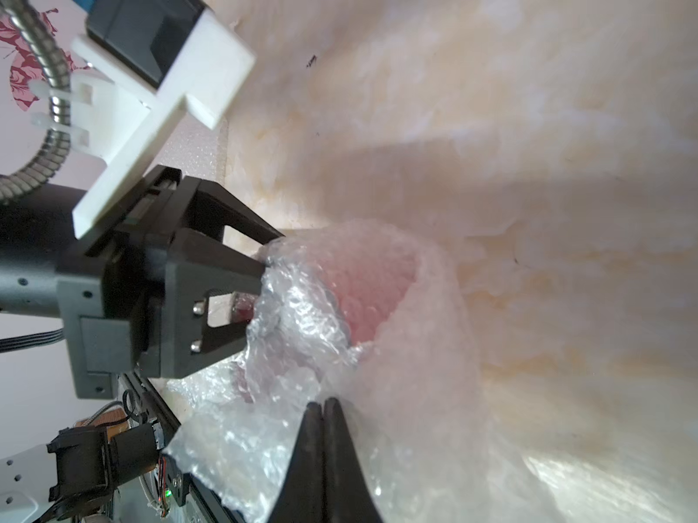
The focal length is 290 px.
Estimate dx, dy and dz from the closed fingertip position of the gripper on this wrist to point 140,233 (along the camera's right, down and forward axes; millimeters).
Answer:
(-78, -59, 17)

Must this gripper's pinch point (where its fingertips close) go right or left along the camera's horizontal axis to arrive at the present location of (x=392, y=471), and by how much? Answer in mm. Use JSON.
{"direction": "right", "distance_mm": 20}

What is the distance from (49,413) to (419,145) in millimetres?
857

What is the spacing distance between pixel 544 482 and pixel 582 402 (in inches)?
1.61

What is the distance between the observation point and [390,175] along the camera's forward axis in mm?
197

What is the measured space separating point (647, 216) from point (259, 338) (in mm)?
167

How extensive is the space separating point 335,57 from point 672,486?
28.5cm

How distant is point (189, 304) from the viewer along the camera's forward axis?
12.2 cm

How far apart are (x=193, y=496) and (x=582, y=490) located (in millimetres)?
441

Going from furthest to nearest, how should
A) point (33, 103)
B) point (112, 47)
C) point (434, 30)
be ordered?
point (33, 103)
point (434, 30)
point (112, 47)

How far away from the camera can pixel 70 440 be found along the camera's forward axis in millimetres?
353

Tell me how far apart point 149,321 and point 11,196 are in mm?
66

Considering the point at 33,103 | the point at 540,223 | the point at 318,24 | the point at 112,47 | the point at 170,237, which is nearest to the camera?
the point at 112,47

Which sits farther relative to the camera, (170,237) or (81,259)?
(170,237)

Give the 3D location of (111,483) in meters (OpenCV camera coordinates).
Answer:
(-0.309, 0.269, 0.361)

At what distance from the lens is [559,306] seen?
0.14 m

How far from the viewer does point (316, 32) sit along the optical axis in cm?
24.1

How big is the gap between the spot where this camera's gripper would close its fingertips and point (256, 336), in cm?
5.5

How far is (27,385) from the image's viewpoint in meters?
0.54

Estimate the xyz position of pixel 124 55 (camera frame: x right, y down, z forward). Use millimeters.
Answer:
(-76, -65, 91)

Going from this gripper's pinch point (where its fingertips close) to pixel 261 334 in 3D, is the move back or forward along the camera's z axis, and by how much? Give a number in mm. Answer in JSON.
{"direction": "forward", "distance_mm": 37}

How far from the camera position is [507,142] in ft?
0.51

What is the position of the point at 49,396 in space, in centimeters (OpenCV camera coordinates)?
(-62.6, 26.5, 56.7)

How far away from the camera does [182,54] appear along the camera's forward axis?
0.10 metres

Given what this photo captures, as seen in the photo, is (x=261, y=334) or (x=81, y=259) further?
(x=261, y=334)

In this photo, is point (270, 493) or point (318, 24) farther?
point (318, 24)

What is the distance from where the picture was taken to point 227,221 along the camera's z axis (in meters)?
0.17
